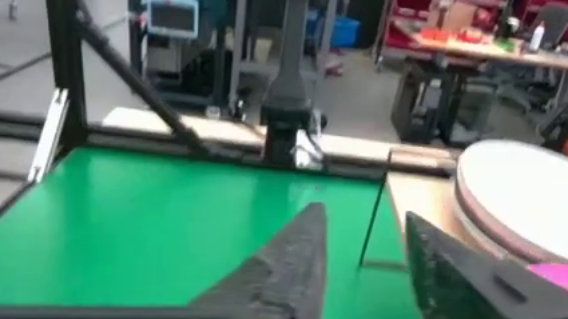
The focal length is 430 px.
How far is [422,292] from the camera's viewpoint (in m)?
0.090

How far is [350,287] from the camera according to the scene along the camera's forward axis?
1.814 feet

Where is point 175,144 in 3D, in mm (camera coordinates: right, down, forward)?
(-192, -27, 792)

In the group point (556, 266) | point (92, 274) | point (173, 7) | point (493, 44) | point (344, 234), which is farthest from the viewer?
point (493, 44)

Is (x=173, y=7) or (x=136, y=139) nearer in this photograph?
(x=136, y=139)

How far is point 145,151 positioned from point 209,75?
233.2 centimetres

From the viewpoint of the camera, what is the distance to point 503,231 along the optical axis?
35.9 centimetres

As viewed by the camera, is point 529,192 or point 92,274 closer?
point 529,192

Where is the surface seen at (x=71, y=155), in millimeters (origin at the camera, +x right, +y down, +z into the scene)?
(-351, -8, 745)

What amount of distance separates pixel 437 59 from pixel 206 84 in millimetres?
1620

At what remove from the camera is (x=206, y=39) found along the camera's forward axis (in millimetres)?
2772

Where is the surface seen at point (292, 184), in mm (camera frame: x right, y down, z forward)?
(15, 43, 745)

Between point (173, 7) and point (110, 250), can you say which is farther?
point (173, 7)

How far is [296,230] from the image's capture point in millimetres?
88

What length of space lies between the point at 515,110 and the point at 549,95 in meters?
0.327

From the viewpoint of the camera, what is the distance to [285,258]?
75mm

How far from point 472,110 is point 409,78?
0.491 m

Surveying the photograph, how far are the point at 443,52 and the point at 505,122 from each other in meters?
1.015

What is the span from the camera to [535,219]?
14.47 inches

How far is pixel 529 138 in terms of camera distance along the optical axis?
10.554ft

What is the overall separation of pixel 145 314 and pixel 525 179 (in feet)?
1.531

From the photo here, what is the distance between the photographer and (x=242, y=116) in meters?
2.916

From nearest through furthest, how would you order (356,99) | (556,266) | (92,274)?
(556,266) → (92,274) → (356,99)
